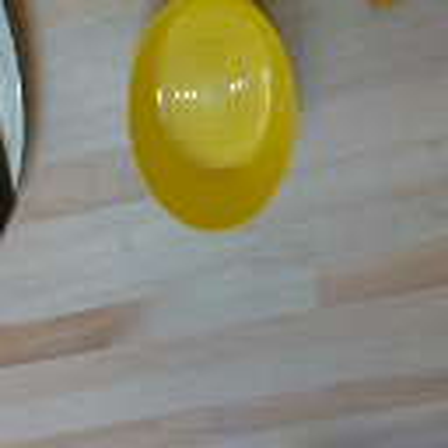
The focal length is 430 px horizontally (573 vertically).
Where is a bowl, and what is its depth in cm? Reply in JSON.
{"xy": [211, 106], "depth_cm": 33.7}
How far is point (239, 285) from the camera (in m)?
0.398
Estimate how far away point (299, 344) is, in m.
0.423
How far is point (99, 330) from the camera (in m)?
0.419
